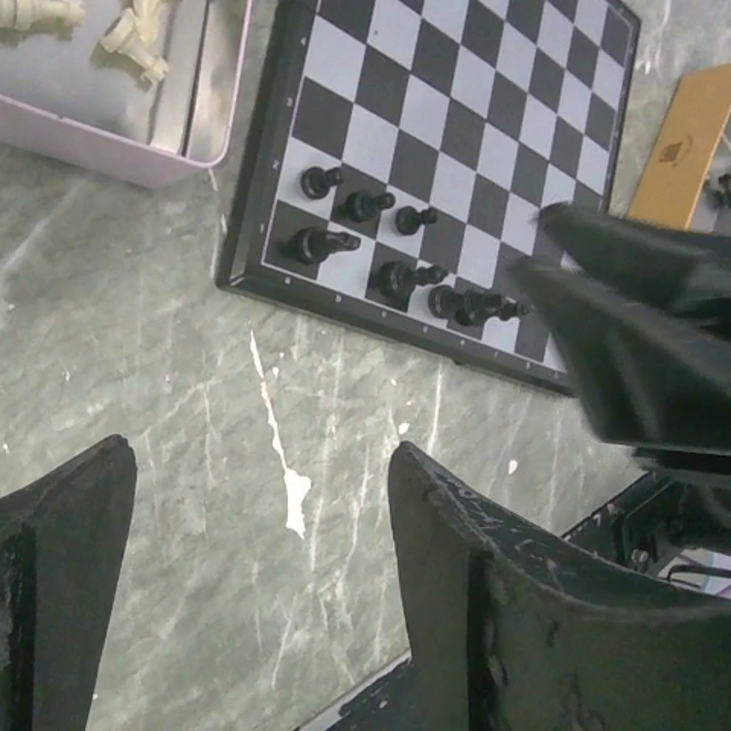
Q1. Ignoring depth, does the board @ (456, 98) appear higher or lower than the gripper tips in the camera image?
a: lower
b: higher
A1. b: higher

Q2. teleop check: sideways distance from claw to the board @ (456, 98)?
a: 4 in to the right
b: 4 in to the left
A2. a: 4 in to the right

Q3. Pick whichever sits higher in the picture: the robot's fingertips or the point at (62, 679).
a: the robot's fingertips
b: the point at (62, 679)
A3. a: the robot's fingertips

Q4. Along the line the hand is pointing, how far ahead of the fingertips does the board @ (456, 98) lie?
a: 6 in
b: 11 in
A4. b: 11 in

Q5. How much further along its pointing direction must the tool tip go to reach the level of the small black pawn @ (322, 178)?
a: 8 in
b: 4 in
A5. a: 8 in

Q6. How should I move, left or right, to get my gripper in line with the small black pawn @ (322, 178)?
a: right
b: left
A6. a: right

